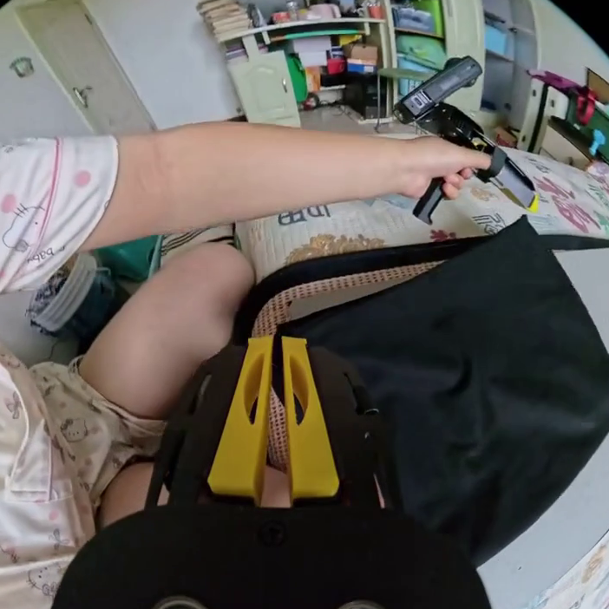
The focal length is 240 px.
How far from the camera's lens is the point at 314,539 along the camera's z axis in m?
0.037

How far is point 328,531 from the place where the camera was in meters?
0.039

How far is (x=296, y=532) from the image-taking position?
38mm

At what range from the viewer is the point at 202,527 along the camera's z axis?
3.6cm

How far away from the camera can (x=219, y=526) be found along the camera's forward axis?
3.8cm

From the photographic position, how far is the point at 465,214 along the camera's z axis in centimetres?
37.1

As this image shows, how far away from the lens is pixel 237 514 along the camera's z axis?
0.134 ft
